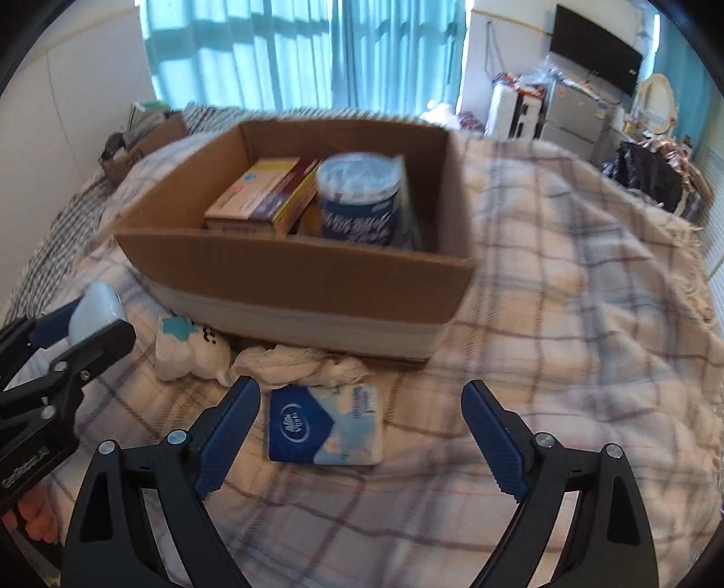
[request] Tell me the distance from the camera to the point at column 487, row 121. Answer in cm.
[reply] 154.8
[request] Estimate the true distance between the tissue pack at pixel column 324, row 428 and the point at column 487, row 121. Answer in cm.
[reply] 217.3
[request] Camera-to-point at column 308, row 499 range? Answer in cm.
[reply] 14.4
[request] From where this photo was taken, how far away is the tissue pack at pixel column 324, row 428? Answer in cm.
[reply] 15.9
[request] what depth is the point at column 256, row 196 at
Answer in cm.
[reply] 21.4
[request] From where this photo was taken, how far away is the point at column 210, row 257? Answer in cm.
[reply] 12.1
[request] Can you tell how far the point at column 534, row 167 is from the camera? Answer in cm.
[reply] 28.0
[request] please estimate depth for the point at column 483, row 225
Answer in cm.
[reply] 25.9
